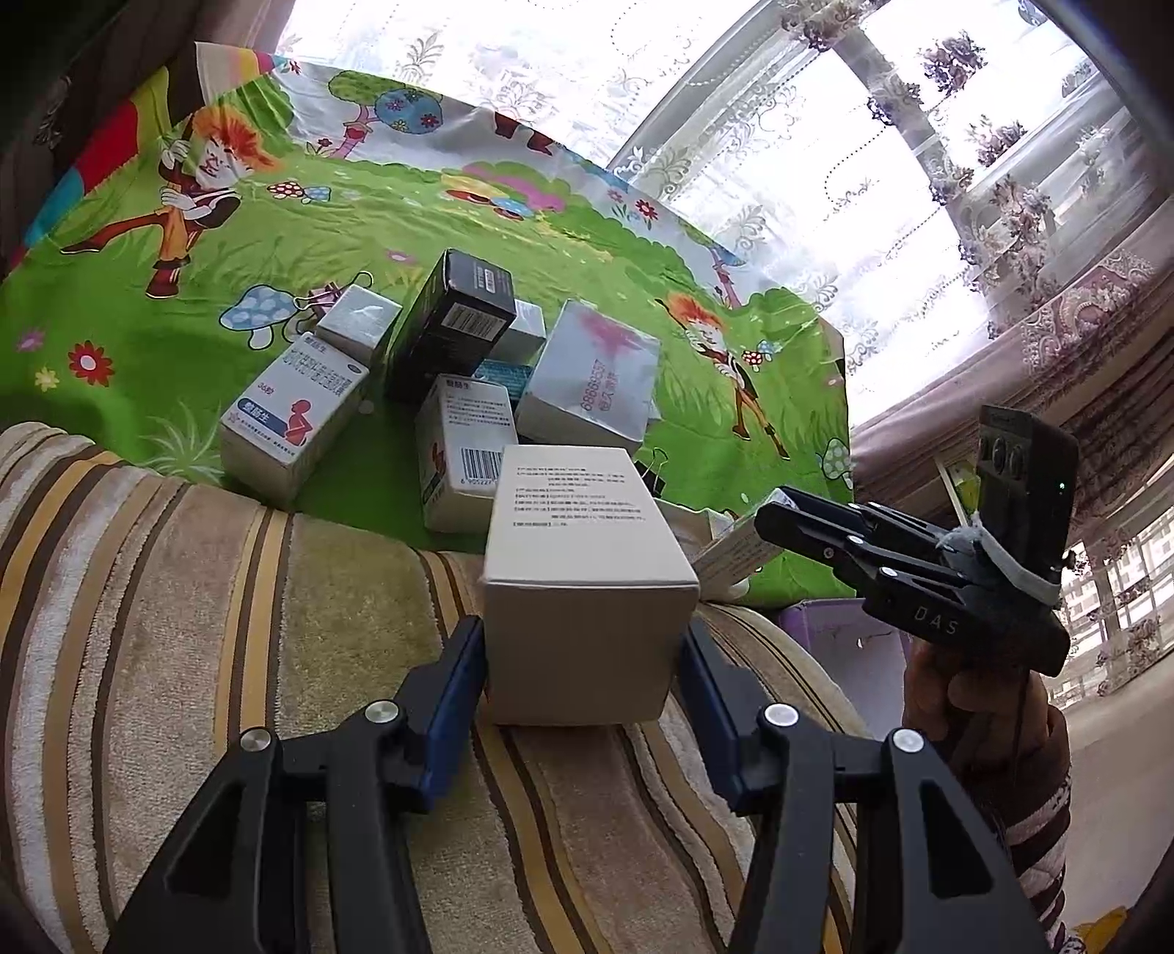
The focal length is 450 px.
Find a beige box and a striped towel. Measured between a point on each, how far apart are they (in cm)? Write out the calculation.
Beige box: pixel (584, 573), depth ~ 10.1 cm
Striped towel: pixel (221, 624), depth ~ 9.0 cm
Difference across the image ~ 9.8 cm
Depth difference = 10.1 - 9.0 = 1.1 cm
Total distance = sqrt(difference across the image**2 + depth difference**2) = sqrt(9.8**2 + 1.1**2) = 9.9 cm
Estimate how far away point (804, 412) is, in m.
0.535
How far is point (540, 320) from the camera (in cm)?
27.2
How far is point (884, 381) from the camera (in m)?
0.986
